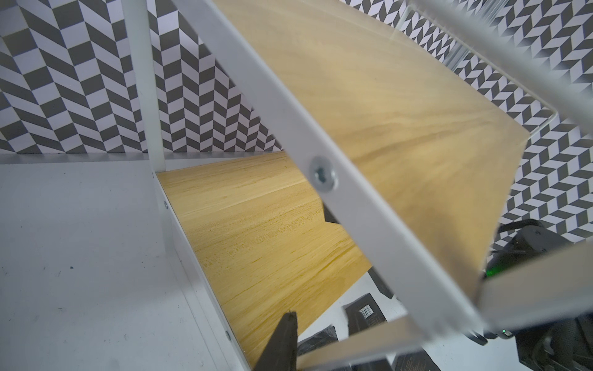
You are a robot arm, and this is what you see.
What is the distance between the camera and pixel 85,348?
around 23.8 cm

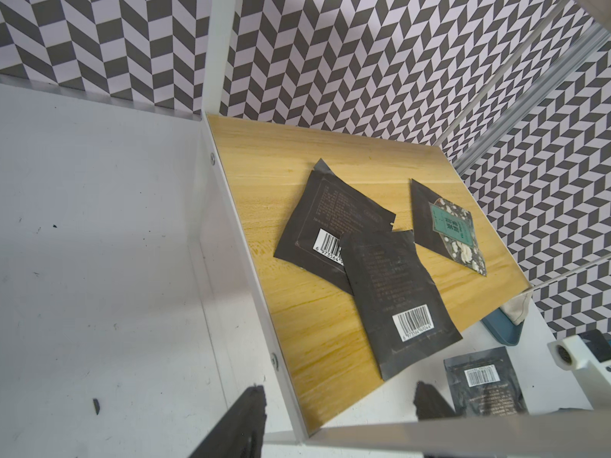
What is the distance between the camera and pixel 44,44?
around 33.1 cm

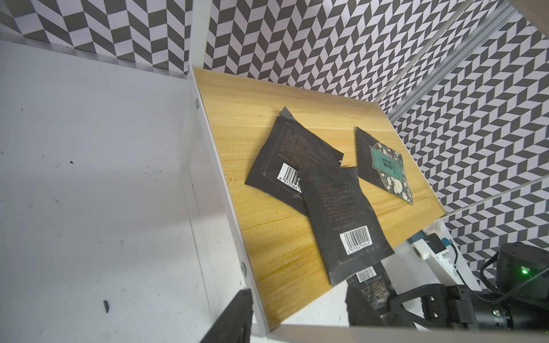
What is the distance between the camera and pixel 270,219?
around 14.2 cm

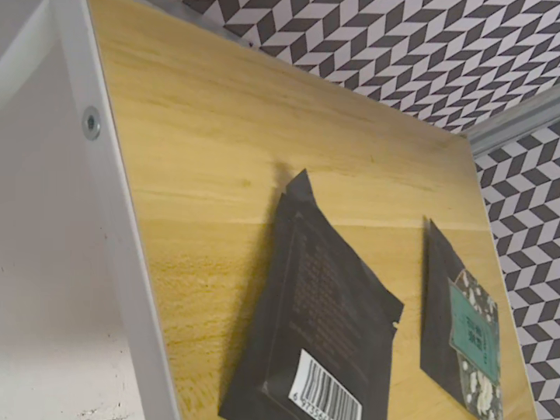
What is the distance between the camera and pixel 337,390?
around 17.5 cm

